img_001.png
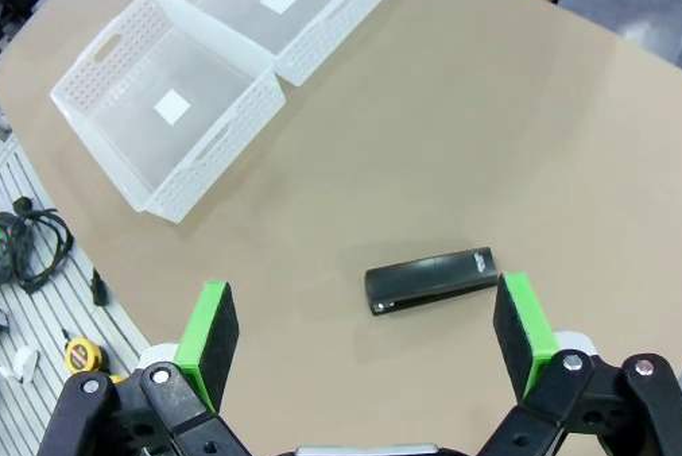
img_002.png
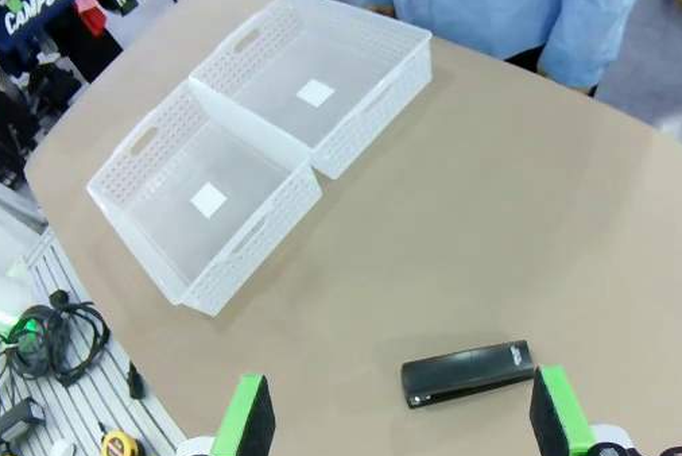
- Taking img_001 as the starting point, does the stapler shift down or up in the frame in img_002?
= down
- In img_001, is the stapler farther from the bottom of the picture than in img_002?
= yes
